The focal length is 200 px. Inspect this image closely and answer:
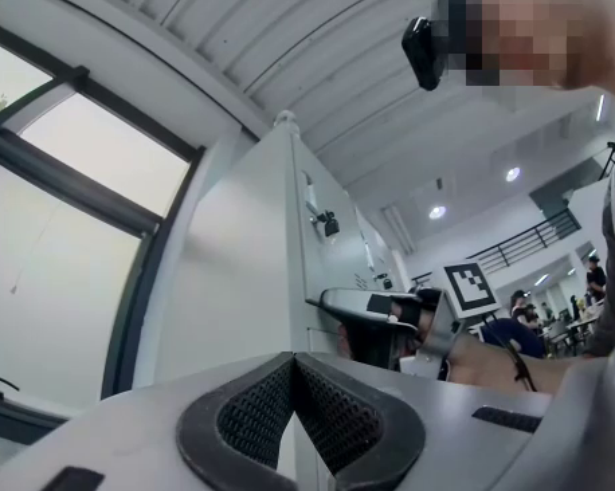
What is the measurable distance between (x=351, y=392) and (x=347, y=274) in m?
0.300

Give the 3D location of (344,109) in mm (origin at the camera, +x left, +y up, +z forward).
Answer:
(-286, 1009, 1361)

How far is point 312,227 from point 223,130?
3.840ft

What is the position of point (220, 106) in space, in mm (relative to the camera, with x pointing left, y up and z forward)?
(520, 876, 1068)

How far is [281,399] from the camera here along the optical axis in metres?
0.085

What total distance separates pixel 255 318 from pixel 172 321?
283mm

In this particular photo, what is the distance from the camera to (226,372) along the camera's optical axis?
76 mm

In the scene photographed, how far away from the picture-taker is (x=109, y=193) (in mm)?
603

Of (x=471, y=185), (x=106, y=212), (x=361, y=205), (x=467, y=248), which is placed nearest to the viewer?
(x=106, y=212)

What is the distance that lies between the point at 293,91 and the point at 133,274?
144.4 cm

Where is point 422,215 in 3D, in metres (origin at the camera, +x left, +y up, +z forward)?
(-3.244, 0.865, 5.418)

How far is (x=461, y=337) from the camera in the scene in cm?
16.8

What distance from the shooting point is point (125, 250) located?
2.064 ft

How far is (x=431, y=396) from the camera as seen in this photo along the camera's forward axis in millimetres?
55

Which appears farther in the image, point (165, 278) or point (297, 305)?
point (165, 278)

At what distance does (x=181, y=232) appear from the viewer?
691 millimetres

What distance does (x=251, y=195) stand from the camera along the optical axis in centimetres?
36.4

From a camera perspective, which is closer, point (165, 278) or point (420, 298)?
point (420, 298)

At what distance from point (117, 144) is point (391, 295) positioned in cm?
134.3

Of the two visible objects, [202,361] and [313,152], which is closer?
[202,361]

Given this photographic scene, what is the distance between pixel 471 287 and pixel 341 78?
154.7cm

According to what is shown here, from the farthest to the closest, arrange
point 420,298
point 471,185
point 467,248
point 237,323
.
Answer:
point 467,248, point 471,185, point 237,323, point 420,298

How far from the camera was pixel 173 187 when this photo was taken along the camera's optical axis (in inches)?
38.21
